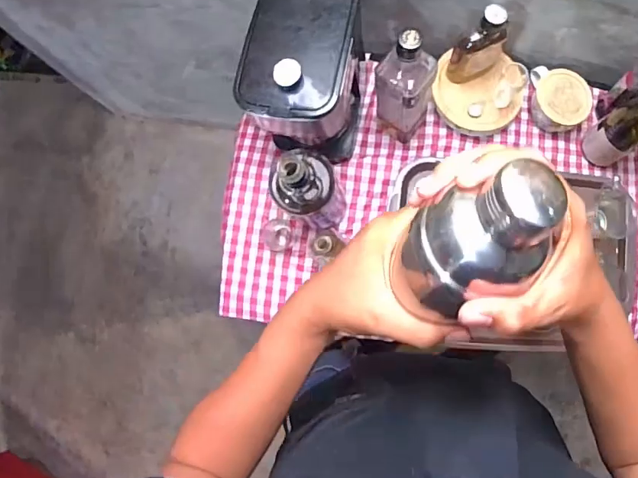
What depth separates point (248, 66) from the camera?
1.803 ft

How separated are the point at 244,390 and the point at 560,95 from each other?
641 mm

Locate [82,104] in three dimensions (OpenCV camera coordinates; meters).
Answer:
(-0.979, -0.485, 1.670)

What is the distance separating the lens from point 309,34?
55.2 centimetres

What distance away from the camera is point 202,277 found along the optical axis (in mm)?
1530

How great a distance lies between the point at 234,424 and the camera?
0.365m

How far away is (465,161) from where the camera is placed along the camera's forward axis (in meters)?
0.228

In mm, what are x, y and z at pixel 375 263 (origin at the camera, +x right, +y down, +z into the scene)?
(36, 16, 306)

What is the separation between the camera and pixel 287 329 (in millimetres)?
346

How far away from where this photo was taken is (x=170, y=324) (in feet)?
5.032

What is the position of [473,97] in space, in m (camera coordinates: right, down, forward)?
(0.247, -0.230, 0.712)

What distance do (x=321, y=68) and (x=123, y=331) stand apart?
1355mm

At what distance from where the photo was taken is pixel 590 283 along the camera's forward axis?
24.8 centimetres

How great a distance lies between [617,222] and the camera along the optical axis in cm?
69.1
